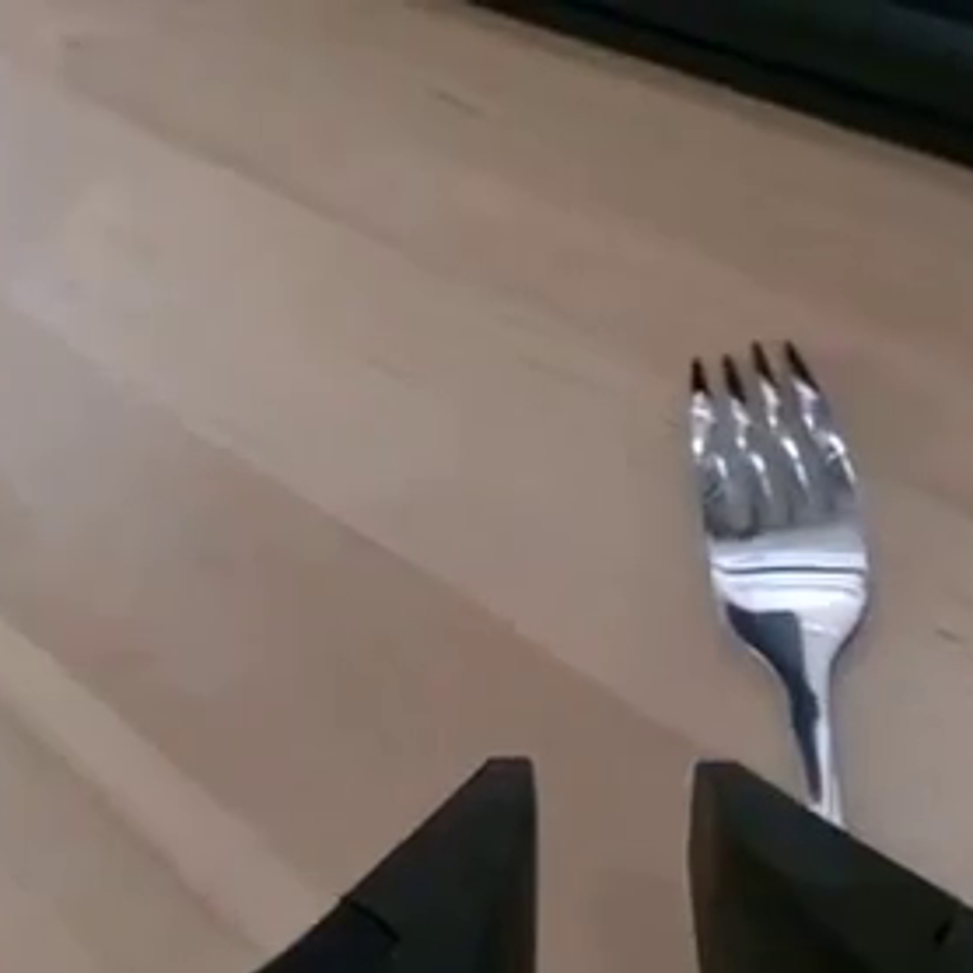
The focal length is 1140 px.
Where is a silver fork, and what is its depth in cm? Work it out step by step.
Position in the image: (775, 526)
Opposite edges: (715, 593), (871, 569)
Span in the image = sqrt((871 - 715)^2 + (593 - 569)^2) = 158 px
Actual span: about 2.2 cm
Depth = focal length * actual span / span in the image = 1140 * 2.2 / 158 = 15.9 cm
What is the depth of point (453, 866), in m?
0.081
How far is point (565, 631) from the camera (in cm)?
17.4
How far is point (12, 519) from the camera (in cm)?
21.4
